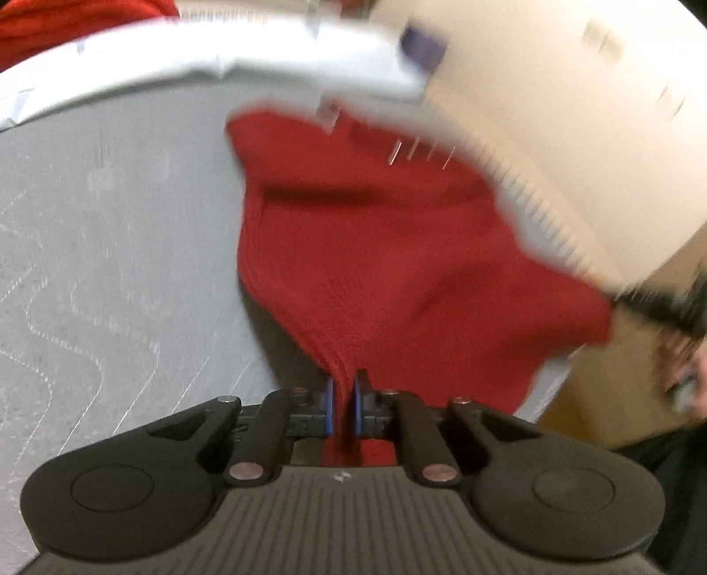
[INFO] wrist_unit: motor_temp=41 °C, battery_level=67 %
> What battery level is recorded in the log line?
The recorded battery level is 67 %.
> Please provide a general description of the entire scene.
A black two-fingered gripper in the foreground is pinching the near end of a piece of cloth spread over a quilted, mattress-like surface. On the right, a second dark device, with a hand beside it, appears to be holding another part of the cloth. A pale wall stands behind the surface, and another piece of fabric lies in the upper left corner.
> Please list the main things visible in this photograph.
The photograph shows red fabric items, a quilted surface resembling a mattress, a white strip of material, a black gripper in the foreground, a wall, and part of a hand near another dark device.
> Compared to the bed at x=110, y=220, how much farther from the lens is the spot at pixel x=483, y=85?
~0.862 m.
> How far is the spot at pixel x=245, y=334 from me, looking through this camera?
~0.332 m.
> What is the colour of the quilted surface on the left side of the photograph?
Grey
> Need to know if the spot at pixel x=249, y=332 is further from the camera than the spot at pixel x=582, y=222.
No.
